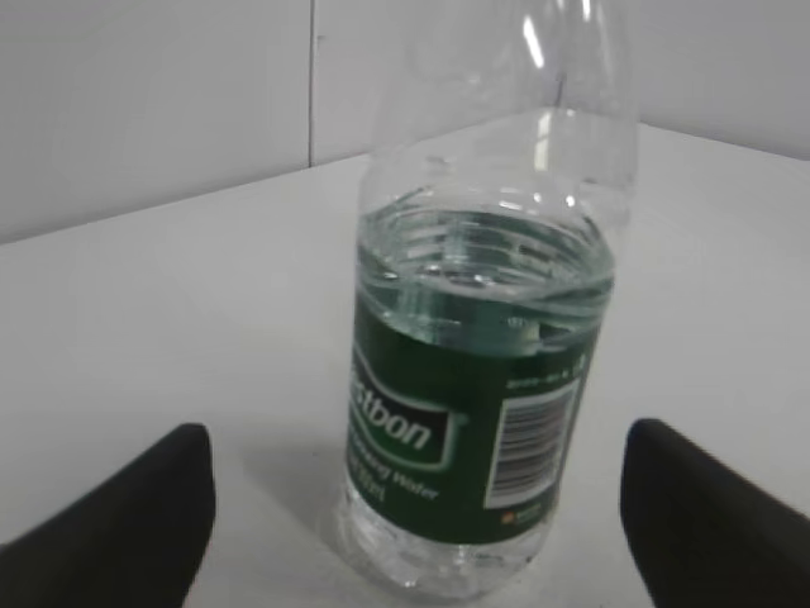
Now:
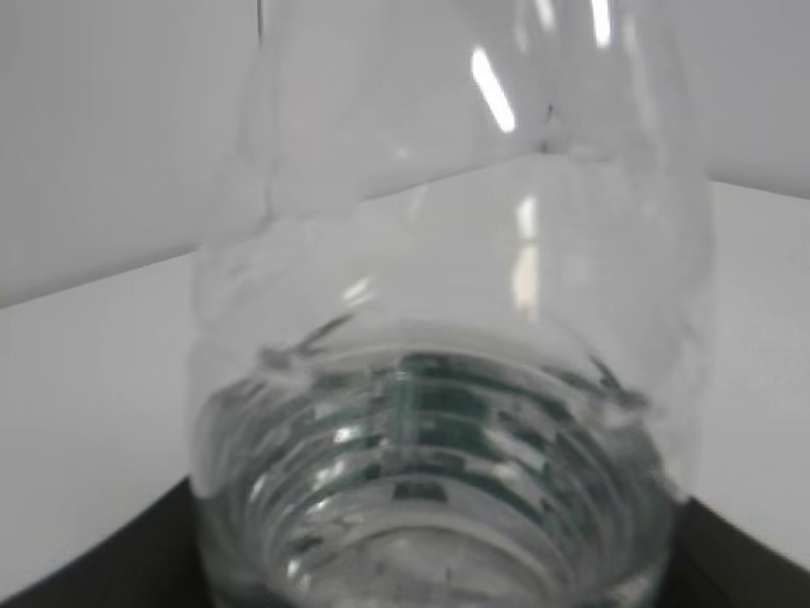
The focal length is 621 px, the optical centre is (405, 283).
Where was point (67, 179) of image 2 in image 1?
[152, 110]
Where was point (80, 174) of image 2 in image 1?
[162, 107]
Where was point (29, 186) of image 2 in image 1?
[123, 115]
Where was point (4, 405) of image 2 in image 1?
[123, 284]
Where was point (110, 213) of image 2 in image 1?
[184, 142]
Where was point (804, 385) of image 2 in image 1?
[757, 297]
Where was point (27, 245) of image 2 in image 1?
[119, 165]
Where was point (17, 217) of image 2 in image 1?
[113, 140]
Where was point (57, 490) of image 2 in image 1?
[179, 338]
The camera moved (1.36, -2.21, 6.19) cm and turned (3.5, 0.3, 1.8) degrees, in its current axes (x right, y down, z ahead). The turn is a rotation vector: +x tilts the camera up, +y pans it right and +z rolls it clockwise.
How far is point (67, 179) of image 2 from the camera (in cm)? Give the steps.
Match in image 1: (152, 110)
Lens distortion: small
With the camera's turn undone = (152, 110) rotated by (-3.5, -0.3, -1.8) degrees = (147, 158)
Disparity in x = 147 − 67 = 80 px
Pixels from centre = 147 − 405 = -258 px
Depth = (focal length × move right − pixels from centre × move ahead) ÷ disparity = (621 × 1.36 − (-258) × 6.19) ÷ 80 = (844.56 − (-1597.02)) ÷ 80 = 2441.58 ÷ 80 = 30.5 cm
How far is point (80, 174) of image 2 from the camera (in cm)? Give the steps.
Match in image 1: (162, 107)
Lens distortion: small
With the camera's turn undone = (162, 107) rotated by (-3.5, -0.3, -1.8) degrees = (157, 155)
Disparity in x = 157 − 80 = 77 px
Pixels from centre = 157 − 405 = -248 px
Depth = (focal length × move right − pixels from centre × move ahead) ÷ disparity = (621 × 1.36 − (-248) × 6.19) ÷ 77 = (844.56 − (-1535.12)) ÷ 77 = 2379.68 ÷ 77 = 30.9 cm
